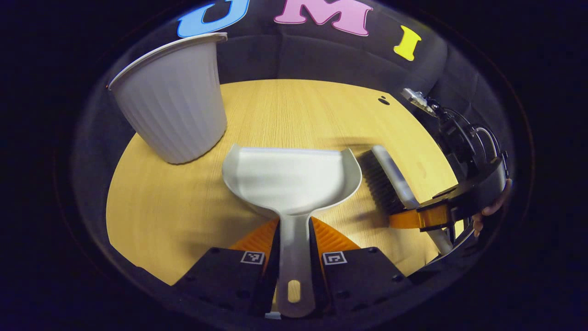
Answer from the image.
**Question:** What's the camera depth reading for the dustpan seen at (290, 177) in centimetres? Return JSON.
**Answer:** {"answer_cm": 18.7}

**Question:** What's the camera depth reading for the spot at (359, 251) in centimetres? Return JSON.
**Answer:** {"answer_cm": 7.0}

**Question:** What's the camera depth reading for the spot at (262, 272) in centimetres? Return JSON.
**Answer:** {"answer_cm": 5.8}

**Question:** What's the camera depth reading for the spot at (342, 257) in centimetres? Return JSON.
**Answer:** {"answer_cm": 6.7}

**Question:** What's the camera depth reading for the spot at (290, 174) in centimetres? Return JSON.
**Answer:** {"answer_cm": 19.0}

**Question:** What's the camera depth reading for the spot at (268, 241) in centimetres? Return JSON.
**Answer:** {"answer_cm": 9.4}

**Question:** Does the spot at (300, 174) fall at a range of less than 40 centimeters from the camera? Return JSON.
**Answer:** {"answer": true}

